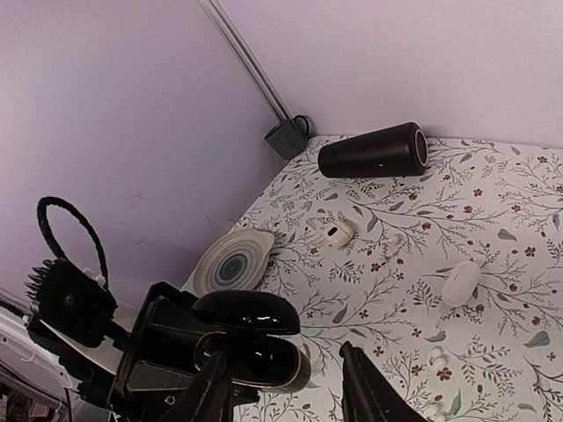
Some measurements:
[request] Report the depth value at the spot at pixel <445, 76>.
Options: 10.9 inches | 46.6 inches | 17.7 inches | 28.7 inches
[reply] 17.7 inches
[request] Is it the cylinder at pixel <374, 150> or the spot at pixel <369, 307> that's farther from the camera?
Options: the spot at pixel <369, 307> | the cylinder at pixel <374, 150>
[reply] the cylinder at pixel <374, 150>
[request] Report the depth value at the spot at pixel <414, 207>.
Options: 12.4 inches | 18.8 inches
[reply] 18.8 inches
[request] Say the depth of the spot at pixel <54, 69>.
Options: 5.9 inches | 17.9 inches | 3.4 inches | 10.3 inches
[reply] 17.9 inches
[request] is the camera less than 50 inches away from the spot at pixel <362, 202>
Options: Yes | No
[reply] Yes
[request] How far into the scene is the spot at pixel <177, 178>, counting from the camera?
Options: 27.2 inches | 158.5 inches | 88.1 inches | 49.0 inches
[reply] 27.2 inches
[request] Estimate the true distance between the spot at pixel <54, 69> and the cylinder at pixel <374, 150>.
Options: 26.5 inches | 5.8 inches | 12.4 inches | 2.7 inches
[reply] 26.5 inches
